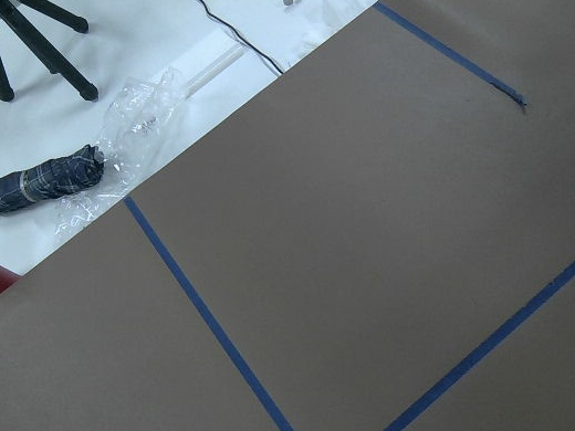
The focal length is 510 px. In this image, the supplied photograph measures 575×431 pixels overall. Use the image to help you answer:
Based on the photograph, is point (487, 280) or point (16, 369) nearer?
point (487, 280)

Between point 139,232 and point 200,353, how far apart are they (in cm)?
17.0

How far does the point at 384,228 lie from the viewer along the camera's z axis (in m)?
0.523

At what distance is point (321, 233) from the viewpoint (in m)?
0.538

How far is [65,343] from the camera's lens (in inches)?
22.00

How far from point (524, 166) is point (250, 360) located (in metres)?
0.335

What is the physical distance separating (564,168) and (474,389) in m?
0.237

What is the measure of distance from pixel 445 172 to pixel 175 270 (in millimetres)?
307

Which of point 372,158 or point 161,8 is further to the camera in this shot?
point 161,8

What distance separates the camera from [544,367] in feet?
1.389

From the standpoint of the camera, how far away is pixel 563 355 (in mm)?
424

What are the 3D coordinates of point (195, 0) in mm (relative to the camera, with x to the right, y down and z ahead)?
(-164, -383, 939)

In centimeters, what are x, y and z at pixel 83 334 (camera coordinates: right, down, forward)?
(-22.1, 12.9, 55.8)

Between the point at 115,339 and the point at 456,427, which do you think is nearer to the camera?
the point at 456,427

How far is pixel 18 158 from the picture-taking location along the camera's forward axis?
0.867 m

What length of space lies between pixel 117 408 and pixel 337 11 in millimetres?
661

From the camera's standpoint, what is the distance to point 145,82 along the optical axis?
864mm

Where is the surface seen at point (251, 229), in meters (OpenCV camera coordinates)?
(-0.039, 0.015, 0.563)

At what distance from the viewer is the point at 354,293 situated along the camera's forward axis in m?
0.498

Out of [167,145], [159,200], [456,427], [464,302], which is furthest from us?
[167,145]

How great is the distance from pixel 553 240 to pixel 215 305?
1.101 ft

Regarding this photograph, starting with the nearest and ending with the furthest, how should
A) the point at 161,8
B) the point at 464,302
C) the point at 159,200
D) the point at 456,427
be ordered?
the point at 456,427 → the point at 464,302 → the point at 159,200 → the point at 161,8

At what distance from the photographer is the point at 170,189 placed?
0.617 m
